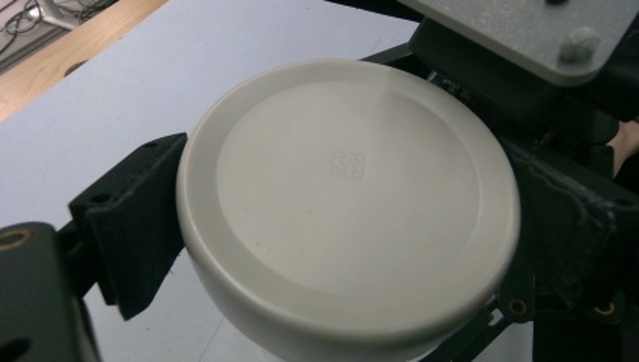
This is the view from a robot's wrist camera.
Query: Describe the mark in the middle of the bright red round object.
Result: The object is off-white, not red; its mark is a faint, small square.
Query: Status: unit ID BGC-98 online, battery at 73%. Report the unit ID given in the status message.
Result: BGC-98
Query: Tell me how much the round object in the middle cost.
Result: Can't tell from the photo.
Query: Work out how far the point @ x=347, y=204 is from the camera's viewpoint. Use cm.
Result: 7.4
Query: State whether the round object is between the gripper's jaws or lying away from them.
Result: Between the jaws.
